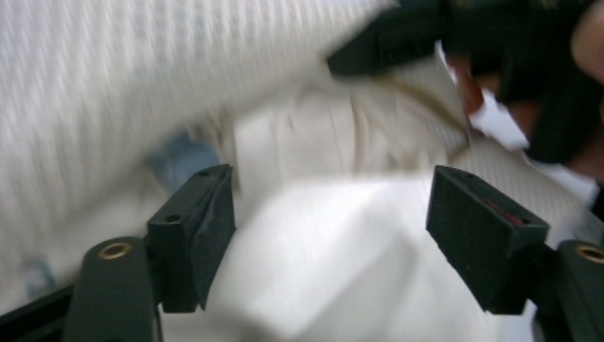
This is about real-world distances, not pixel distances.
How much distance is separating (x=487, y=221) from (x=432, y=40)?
0.066 m

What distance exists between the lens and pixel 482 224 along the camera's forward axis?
0.077 metres

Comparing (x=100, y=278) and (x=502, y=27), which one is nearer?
(x=100, y=278)

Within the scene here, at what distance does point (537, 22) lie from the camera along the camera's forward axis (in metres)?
0.110

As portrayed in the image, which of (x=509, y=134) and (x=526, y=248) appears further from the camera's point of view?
(x=509, y=134)

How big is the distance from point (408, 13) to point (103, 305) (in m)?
0.118

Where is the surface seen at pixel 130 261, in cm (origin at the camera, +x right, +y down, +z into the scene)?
(-3.6, 1.9, 6.4)

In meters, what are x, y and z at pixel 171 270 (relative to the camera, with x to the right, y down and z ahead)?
(-0.030, 0.022, 0.070)

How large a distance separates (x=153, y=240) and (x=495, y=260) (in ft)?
0.260

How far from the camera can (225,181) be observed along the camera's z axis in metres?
0.093

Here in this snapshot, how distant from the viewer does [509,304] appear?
7.2 centimetres

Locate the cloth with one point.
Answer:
(335,262)

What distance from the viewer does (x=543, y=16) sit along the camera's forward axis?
0.357 feet

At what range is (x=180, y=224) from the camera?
68 mm

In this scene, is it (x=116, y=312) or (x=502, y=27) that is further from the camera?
(x=502, y=27)

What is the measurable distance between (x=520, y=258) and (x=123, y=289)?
0.082 m

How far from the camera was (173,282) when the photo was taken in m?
0.070

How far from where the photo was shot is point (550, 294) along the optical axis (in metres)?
0.062
